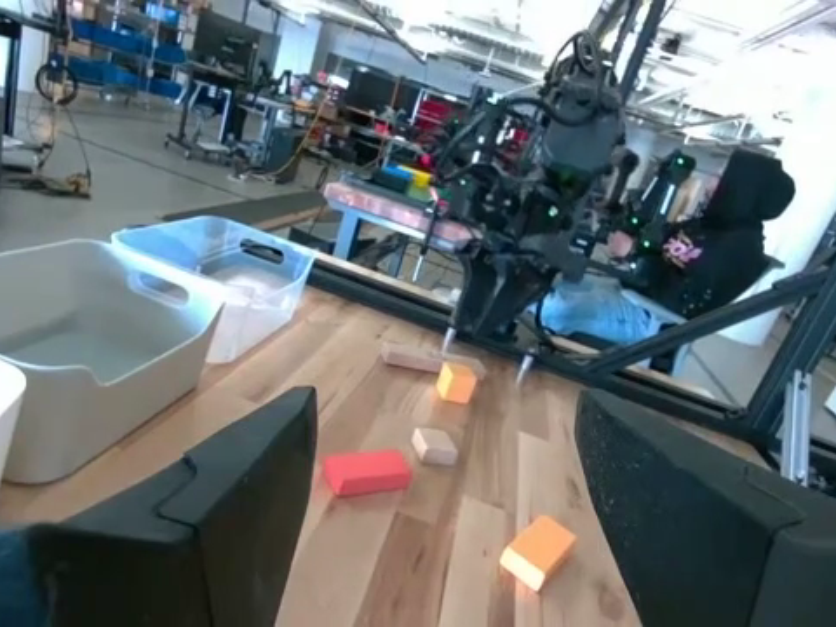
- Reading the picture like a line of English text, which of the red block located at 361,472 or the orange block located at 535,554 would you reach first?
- The red block
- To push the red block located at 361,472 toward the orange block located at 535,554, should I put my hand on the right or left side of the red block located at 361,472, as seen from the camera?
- Left
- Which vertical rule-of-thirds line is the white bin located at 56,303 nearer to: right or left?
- Left
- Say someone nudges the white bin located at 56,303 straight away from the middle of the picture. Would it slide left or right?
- Left
